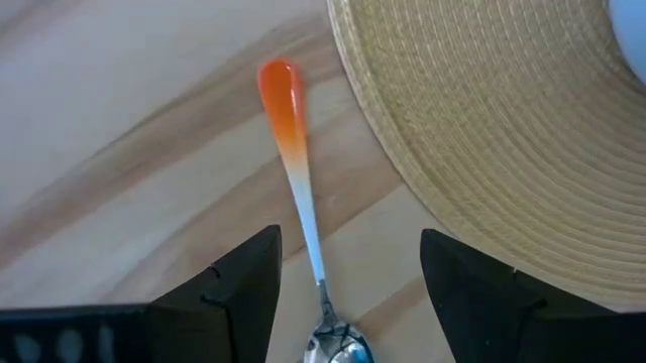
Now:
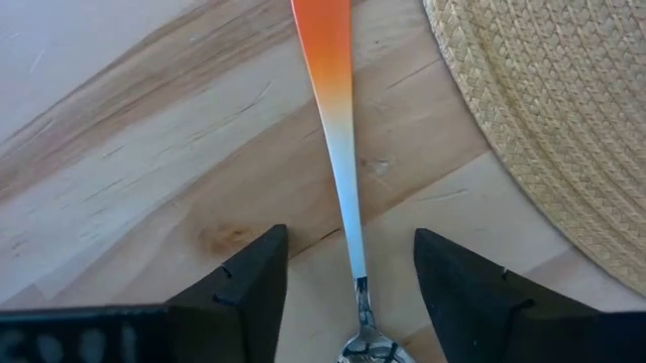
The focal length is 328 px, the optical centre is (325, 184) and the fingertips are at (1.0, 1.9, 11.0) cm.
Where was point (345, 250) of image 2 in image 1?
[308, 260]
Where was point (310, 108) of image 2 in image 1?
[277, 161]
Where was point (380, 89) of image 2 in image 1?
[325, 145]
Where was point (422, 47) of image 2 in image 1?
[353, 116]
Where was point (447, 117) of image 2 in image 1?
[374, 163]
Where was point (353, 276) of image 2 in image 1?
[315, 279]
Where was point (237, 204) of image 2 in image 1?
[225, 236]
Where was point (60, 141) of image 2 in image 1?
[78, 196]
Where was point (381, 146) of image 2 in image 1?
[329, 185]
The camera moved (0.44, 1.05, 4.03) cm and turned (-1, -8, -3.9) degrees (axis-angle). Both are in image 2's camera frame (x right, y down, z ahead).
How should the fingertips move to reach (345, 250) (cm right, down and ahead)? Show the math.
Same point in image 1: (308, 260)
Lens distortion: small
Corrected for the turn = (308, 260) rotated by (1, 8, 3.9) degrees = (349, 254)
Disparity in x = 349 - 345 = 4 px, too small to triangulate
Estimated depth: about 11.0 cm
Right of the camera = (x - centre x) * depth / focal length = (345 - 325) * 11.0 / 328 = 0.7 cm
Down from the camera = (y - centre y) * depth / focal length = (250 - 184) * 11.0 / 328 = 2.2 cm
Offset = (right, down, depth) - fingertips = (0.7, 2.2, 11.0) - (1.0, 1.9, 11.0) = (-0.3, 0.3, 0.0) cm
Would the fingertips close on that exact spot? yes
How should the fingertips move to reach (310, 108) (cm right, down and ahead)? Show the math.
Same point in image 1: (277, 161)
Lens distortion: small
Corrected for the turn = (277, 161) rotated by (1, 8, 3.9) degrees = (325, 154)
Disparity in y = 154 - 108 = 46 px
Pixels from centre = 154 - 184 = -30 px
Depth = (focal length * move down - pixels from centre * move ahead) / disparity = (328 * 1.05 - (-30) * 4.03) / 46 = (344.4 - (-120.9)) / 46 = 465.3 / 46 = 10.1 cm
Right of the camera = (x - centre x) * depth / focal length = (310 - 325) * 10.1 / 328 = -0.5 cm
Down from the camera = (y - centre y) * depth / focal length = (108 - 184) * 10.1 / 328 = -2.3 cm
Offset = (right, down, depth) - fingertips = (-0.5, -2.3, 10.1) - (1.0, 1.9, 11.0) = (-1.5, -4.2, -0.9) cm
Would the fingertips close on that exact spot? no
